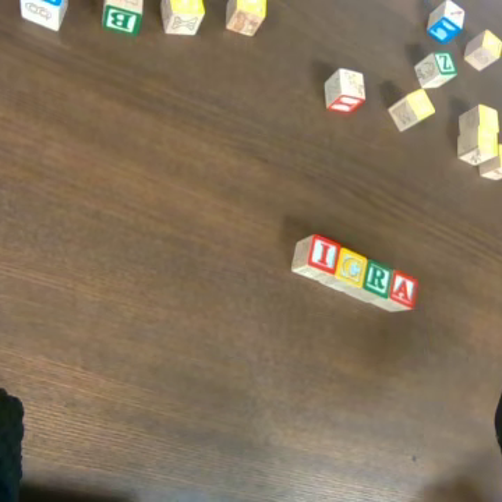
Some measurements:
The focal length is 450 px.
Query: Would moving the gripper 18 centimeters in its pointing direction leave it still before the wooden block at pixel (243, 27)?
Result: Yep.
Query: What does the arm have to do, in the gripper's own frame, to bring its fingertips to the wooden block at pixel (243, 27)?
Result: Left: 0.4 centimeters, up: 7.6 centimeters, forward: 43.3 centimeters.
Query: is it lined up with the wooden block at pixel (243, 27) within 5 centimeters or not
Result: Nope.
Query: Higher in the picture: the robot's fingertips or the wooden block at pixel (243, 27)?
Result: The wooden block at pixel (243, 27).
